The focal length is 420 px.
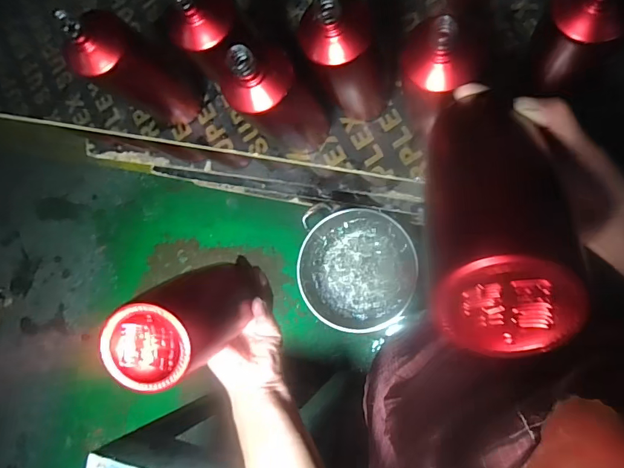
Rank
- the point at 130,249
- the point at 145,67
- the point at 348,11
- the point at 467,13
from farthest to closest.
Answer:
1. the point at 130,249
2. the point at 145,67
3. the point at 467,13
4. the point at 348,11

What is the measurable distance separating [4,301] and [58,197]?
1.373 feet

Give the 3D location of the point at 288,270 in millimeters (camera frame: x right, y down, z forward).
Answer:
(-69, 127, 1452)

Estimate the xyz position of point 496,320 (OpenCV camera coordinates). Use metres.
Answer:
(0.092, 0.043, 0.197)

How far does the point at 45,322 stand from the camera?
1657 mm

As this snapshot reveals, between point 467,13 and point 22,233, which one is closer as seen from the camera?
point 467,13

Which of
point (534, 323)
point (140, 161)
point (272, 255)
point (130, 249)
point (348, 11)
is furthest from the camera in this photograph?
point (130, 249)

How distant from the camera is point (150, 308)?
34.3 centimetres

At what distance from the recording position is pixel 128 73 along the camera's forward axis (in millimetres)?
605

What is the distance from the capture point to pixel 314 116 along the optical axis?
0.563m

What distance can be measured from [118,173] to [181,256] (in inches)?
15.40

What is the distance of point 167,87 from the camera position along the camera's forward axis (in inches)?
24.81

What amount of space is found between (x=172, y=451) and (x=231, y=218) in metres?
0.830

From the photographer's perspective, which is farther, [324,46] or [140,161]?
[140,161]

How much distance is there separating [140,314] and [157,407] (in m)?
1.418

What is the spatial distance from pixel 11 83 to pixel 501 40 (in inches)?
30.28

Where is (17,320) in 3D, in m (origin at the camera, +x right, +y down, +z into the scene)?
(-1.040, 0.316, 1.672)

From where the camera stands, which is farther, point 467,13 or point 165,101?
point 165,101

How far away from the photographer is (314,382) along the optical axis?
1408mm

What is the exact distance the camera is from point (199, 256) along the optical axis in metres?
1.532

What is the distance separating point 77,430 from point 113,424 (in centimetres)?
12.8

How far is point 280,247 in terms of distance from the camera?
4.742 ft

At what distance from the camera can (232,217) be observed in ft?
4.851
